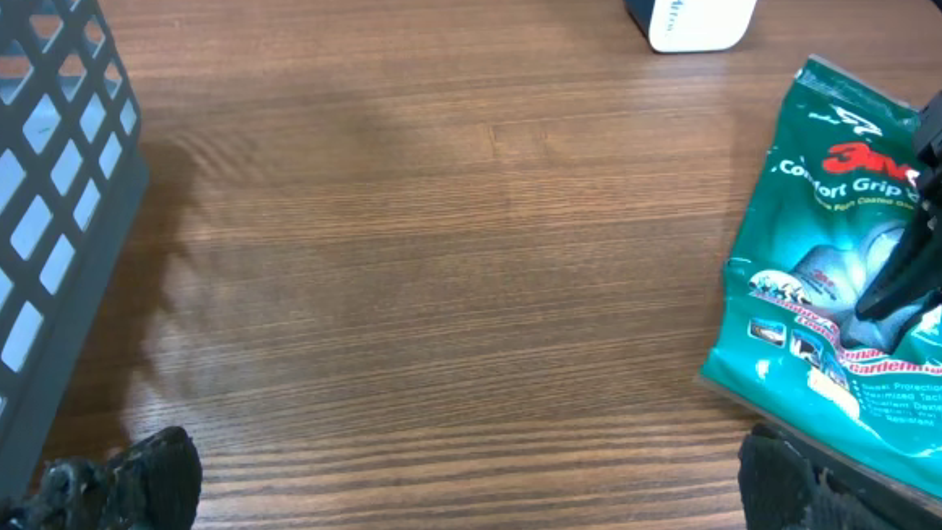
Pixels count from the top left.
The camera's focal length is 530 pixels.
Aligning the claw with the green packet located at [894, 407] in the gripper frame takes 18.9 centimeters to the right and 8.5 centimeters down.
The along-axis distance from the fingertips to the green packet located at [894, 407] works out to 11.1 centimeters.
